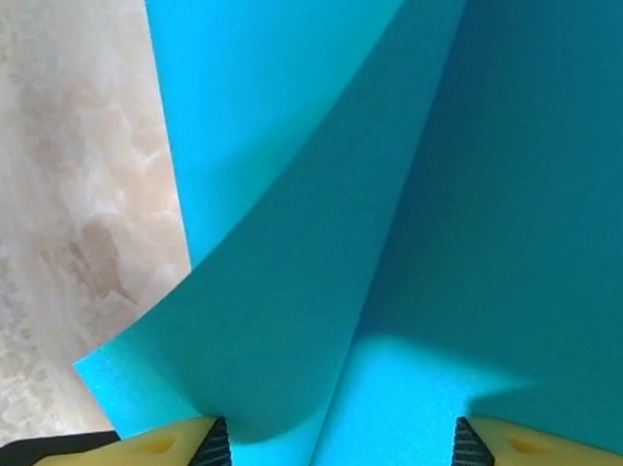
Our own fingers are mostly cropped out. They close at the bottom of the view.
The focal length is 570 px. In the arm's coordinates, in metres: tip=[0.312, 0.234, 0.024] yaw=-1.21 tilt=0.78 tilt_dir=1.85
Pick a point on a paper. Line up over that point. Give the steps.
Paper: pixel (319, 25)
Spot straight below the gripper: (395, 405)
Error right in the image ≈ -0.015 m
Error up in the image ≈ 0.065 m
Image right, in the arm's axes = (cos(yaw), sin(yaw)) = (cos(-1.21), sin(-1.21)) = (0.353, -0.936)
Image up, in the arm's axes = (-sin(yaw), cos(yaw)) = (0.936, 0.353)
Move = error right × image right + error up × image up = -0.015 × (0.353, -0.936) + 0.065 × (0.936, 0.353) = (0.056, 0.037) m
Target = tip + move = (0.312, 0.234) + (0.056, 0.037) = (0.368, 0.271) m
Distance to move = √(0.056² + 0.037²) = 0.067 m
Lined up before moving (within 0.02 m)? 0.067 ≥ 0.02, so no
